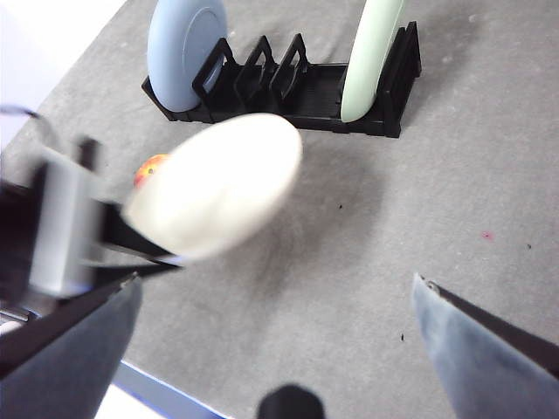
Is the blue plate @ (x=185, y=47) out past 30 centimetres from the camera? Return a boolean.
True
How much distance separates the camera from the green plate @ (x=370, y=56)? Tell me briefly.
The camera is 37.6 centimetres from the green plate @ (x=370, y=56).
Estimate the distance from the camera to the rack @ (x=306, y=86). Tell me briefly.
It's 58.6 centimetres away.
how far the spot at (x=440, y=170) from the green plate @ (x=370, y=56)
Tell me briefly.
That's roughly 15.6 centimetres.
how much further is the spot at (x=252, y=213) than the spot at (x=81, y=341) from the cam
Tell me briefly.
Looks like 25.6 centimetres.
how far is the rack @ (x=306, y=86) from the blue plate @ (x=185, y=47) in real life
Tell me briefly.
About 17.7 centimetres apart.
Please tell me the depth of the spot at (x=23, y=271) as seen from the camera. Tell me briefly.
Maybe 24.3 centimetres.
Find the distance between the spot at (x=26, y=203) and the camera. Tell me briefly.
Close to 24.5 centimetres.
